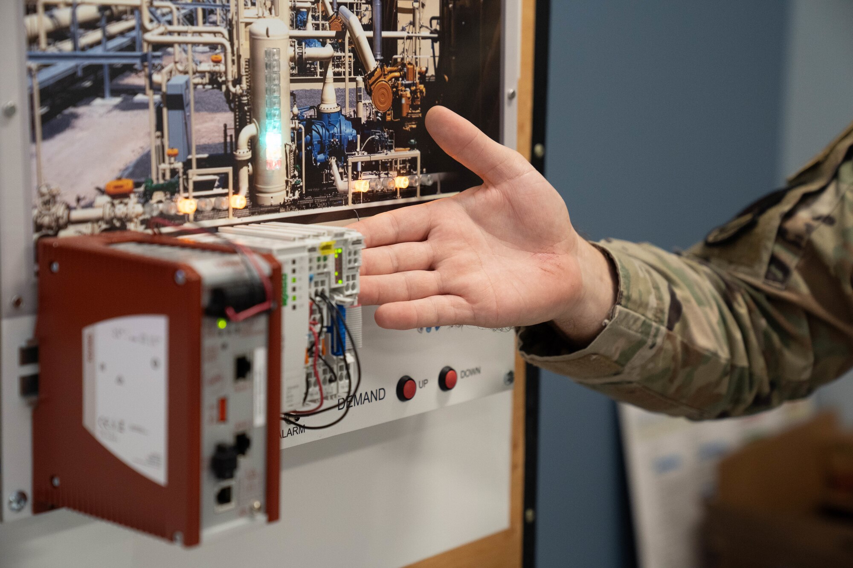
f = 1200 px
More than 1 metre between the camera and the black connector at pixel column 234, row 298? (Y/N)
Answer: N.
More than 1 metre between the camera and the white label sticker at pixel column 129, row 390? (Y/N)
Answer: N.
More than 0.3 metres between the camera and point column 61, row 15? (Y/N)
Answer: Y.
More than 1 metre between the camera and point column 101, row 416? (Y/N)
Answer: N.
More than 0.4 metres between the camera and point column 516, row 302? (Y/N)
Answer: Y.
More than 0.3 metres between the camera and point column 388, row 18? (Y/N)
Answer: Y.
